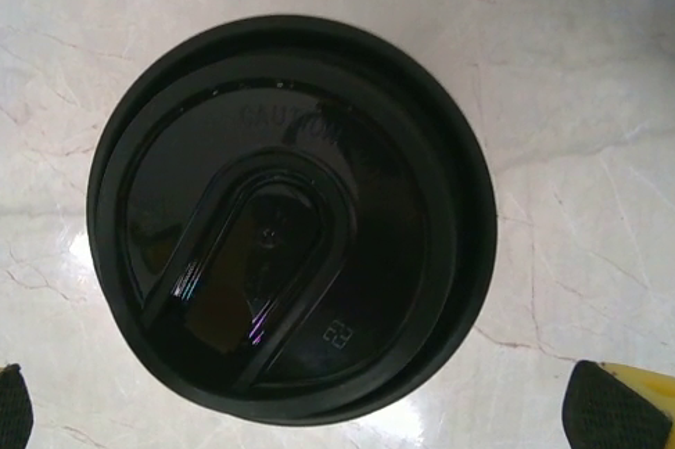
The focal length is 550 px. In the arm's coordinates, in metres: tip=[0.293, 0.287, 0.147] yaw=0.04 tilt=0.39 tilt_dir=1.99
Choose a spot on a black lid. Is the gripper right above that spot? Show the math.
Black lid: pixel (291, 225)
Where the gripper would land: (306, 361)
Offset right in the picture ≈ -0.002 m
Offset up in the picture ≈ 0.027 m
Picture right, in the arm's axes = (cos(yaw), sin(yaw)) = (cos(0.04), sin(0.04)) = (0.999, 0.040)
Picture up, in the arm's axes = (-sin(yaw), cos(yaw)) = (-0.040, 0.999)
Move = offset right × picture right + offset up × picture up = -0.002 × (0.999, 0.040) + 0.027 × (-0.040, 0.999) = (-0.003, 0.027) m
Target = tip + move = (0.293, 0.287) + (-0.003, 0.027) = (0.290, 0.314) m
Distance to move = √((-0.003)² + 0.027²) = 0.027 m
Lined up (within 0.02 m)? 0.027 ≥ 0.02, so no
